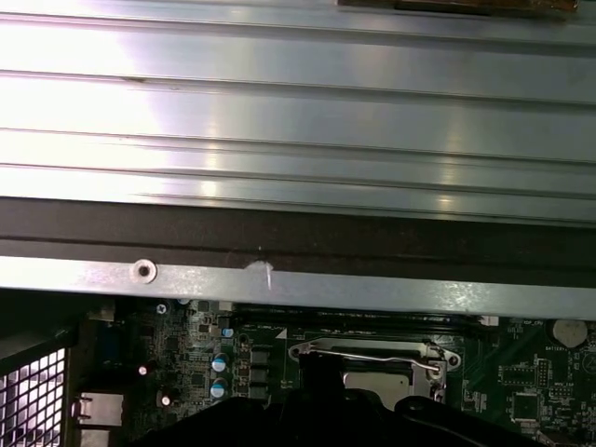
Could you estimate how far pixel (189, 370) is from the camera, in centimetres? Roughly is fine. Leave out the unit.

22

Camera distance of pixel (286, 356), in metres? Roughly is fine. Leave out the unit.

0.22

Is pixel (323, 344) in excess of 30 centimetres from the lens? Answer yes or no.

no

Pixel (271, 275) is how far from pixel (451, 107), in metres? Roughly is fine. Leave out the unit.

0.22

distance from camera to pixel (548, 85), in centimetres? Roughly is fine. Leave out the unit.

24

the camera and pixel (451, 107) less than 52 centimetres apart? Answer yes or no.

yes

